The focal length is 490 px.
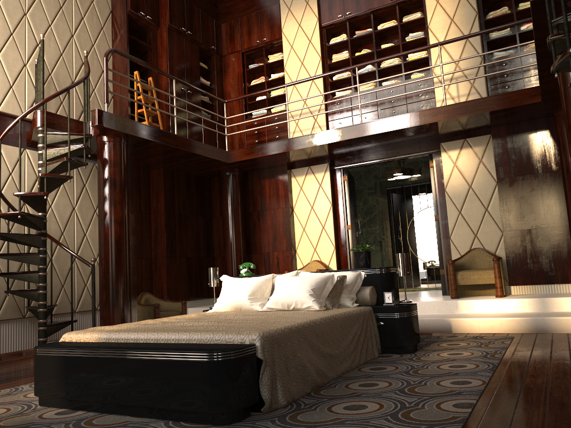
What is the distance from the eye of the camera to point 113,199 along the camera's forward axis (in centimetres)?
505

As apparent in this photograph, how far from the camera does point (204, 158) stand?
20.9 ft

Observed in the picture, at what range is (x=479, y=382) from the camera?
266 centimetres

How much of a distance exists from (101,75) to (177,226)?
2181 mm

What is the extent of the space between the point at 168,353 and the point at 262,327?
0.50 meters

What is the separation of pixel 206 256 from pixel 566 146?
15.8 ft

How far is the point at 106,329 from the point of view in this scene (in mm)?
3073

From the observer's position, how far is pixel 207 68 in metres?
7.83

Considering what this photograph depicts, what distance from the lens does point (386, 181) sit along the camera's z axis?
8320 millimetres

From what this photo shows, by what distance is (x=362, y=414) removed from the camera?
2.21 metres

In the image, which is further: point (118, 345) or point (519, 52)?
point (519, 52)

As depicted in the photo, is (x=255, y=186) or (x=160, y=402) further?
(x=255, y=186)

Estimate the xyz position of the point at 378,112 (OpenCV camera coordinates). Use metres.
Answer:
(1.24, -1.36, 6.59)

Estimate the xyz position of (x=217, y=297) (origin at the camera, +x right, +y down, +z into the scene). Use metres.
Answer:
(-1.02, 1.25, 7.42)

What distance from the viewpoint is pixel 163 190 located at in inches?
264

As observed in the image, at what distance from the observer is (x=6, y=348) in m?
4.85

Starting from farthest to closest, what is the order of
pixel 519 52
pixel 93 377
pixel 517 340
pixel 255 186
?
pixel 255 186 → pixel 519 52 → pixel 517 340 → pixel 93 377

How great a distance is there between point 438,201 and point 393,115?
1.27 m

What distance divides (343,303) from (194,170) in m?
3.94

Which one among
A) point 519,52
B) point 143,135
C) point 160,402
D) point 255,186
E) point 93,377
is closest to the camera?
point 160,402

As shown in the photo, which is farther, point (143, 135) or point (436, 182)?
point (436, 182)

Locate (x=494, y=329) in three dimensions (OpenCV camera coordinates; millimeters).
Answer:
(1915, 1056, 4535)

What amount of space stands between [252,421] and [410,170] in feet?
18.1
